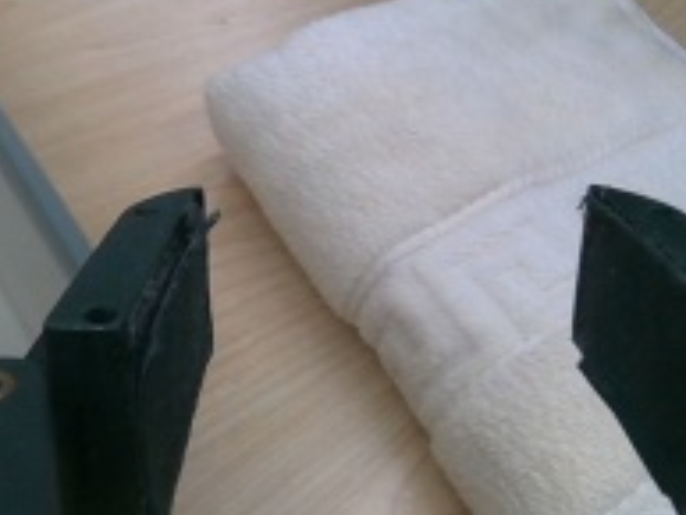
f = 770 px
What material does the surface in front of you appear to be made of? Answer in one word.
Wood
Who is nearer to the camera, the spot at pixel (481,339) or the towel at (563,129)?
The spot at pixel (481,339)
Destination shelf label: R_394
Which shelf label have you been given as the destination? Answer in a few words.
Shelf label R_394
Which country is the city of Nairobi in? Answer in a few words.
It's in Kenya
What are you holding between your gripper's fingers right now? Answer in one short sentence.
I'm not holding anything, as my gripper's fingers are open.
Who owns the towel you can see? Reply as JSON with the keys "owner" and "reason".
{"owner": null, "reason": "I can't tell who owns the towel from the photo."}
